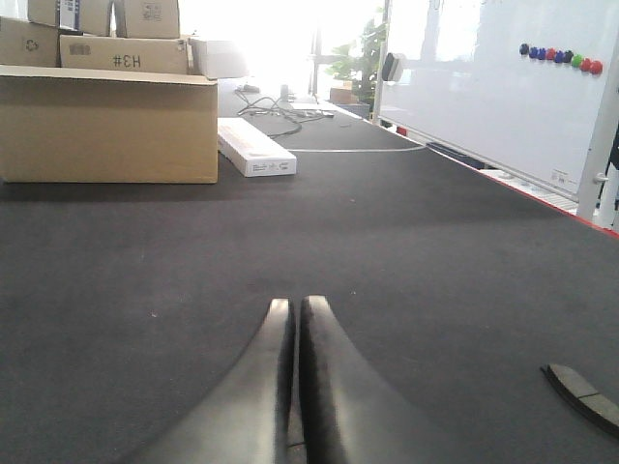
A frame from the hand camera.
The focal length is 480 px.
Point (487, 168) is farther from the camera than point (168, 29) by 1 foot.
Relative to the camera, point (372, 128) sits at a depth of 6 feet.
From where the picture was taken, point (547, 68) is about 4 feet away.
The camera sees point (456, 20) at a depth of 5 feet.
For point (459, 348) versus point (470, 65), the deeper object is point (470, 65).
